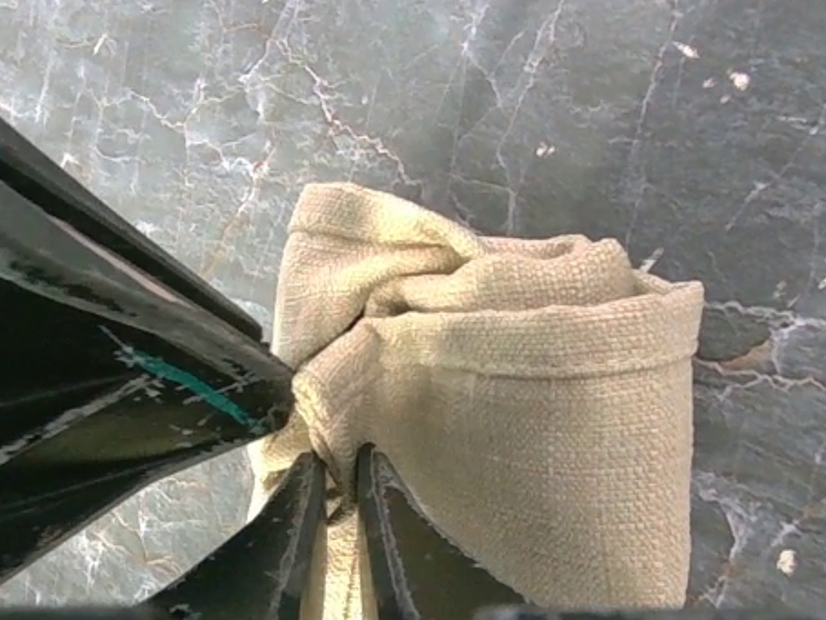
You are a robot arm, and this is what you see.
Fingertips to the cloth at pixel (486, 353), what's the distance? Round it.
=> ~4 centimeters
